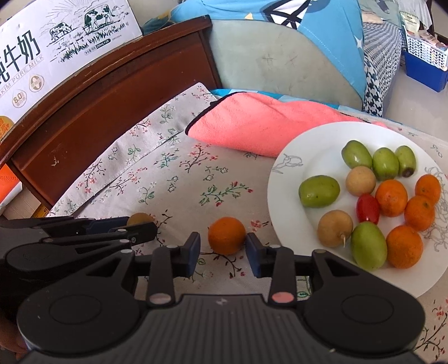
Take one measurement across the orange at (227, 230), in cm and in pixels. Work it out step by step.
Actual size ≈ 2.9 cm
Endpoints: (227, 216), (227, 255)
Size in the image = 255 - 216 = 39 px
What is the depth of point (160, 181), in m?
0.265
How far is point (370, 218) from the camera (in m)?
0.131
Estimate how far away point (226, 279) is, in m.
0.157
